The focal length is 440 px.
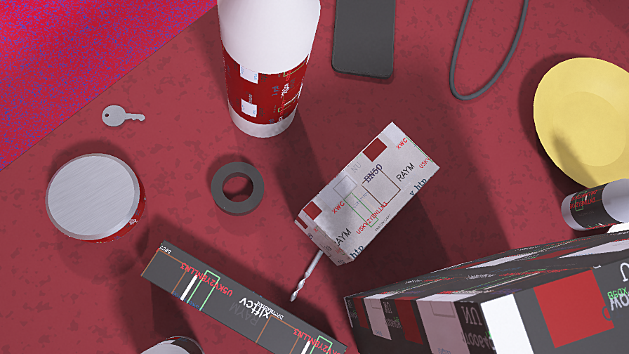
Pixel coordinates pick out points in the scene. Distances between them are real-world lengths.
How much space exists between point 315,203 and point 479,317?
22.9 cm

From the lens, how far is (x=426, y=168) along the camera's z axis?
43.1 cm

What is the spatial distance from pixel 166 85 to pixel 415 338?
376 millimetres

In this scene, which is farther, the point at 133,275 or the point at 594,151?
the point at 594,151

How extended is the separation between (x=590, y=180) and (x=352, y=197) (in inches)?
12.26

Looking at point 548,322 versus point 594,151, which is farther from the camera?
point 594,151

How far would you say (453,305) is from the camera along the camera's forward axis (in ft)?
0.706

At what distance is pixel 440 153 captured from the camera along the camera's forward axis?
0.522 m

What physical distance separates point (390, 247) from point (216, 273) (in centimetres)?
19.0

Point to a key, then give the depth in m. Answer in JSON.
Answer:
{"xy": [118, 116], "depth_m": 0.475}

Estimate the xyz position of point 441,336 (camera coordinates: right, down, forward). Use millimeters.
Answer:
(68, 85, 237)

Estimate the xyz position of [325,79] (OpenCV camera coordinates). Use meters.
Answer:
(0.013, -0.116, 0.525)

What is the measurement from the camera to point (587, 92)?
1.867 feet

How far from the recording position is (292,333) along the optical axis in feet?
1.331

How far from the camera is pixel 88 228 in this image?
0.412 metres

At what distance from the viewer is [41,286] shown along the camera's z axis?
426mm

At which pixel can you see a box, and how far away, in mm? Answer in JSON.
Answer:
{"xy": [366, 195], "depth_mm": 415}

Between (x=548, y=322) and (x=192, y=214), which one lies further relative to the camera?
(x=192, y=214)

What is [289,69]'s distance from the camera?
356 mm
